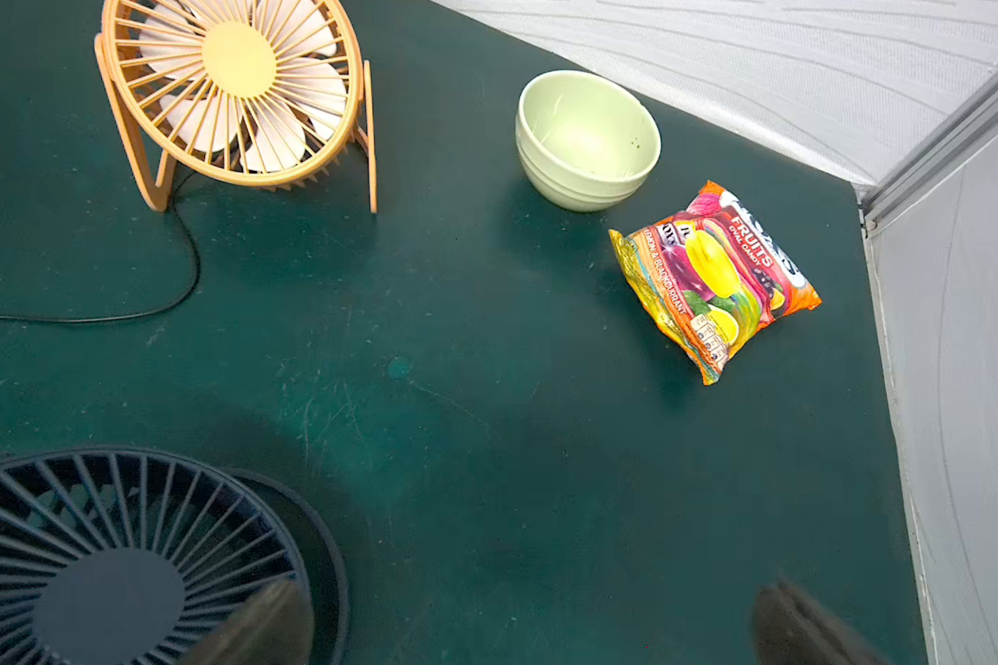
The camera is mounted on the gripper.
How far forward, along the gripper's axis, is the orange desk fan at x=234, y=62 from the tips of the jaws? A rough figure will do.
around 25 cm
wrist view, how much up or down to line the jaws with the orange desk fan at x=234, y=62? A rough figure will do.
10 cm up
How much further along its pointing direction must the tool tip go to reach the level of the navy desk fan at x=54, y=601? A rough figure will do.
around 3 cm
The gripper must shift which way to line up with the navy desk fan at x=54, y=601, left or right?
left
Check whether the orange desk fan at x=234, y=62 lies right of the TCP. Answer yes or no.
no
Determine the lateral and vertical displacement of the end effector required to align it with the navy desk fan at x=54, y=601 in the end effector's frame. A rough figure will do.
15 cm left, then 4 cm down
